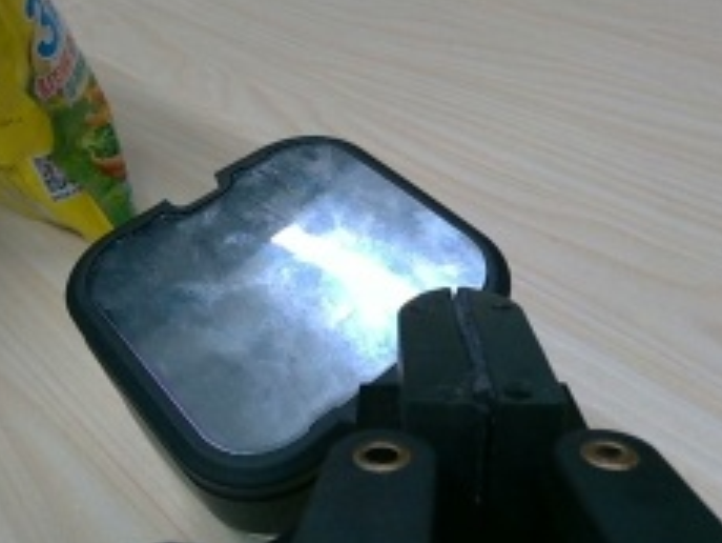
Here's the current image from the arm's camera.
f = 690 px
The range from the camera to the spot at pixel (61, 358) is 10.0 inches.
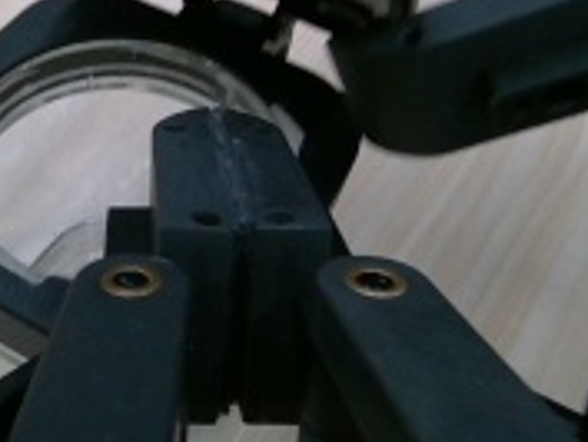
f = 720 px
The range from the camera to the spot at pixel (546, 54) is 3.9 inches.
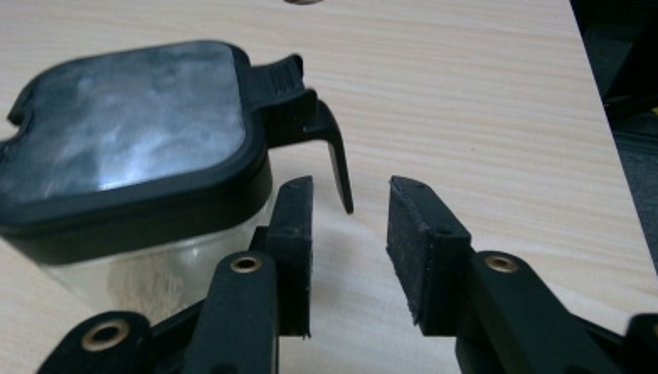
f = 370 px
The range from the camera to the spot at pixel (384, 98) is 10.0 inches.
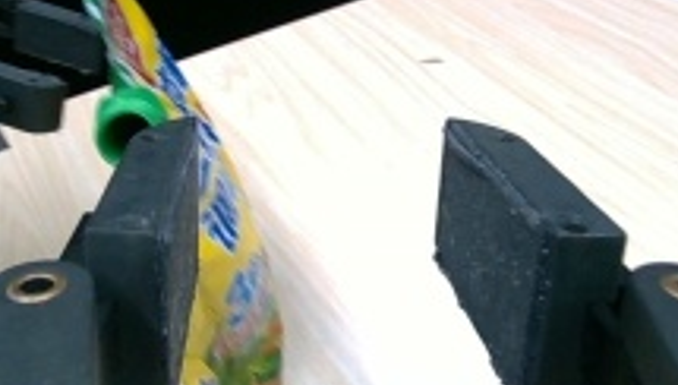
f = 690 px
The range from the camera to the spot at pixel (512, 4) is 22.3 inches.
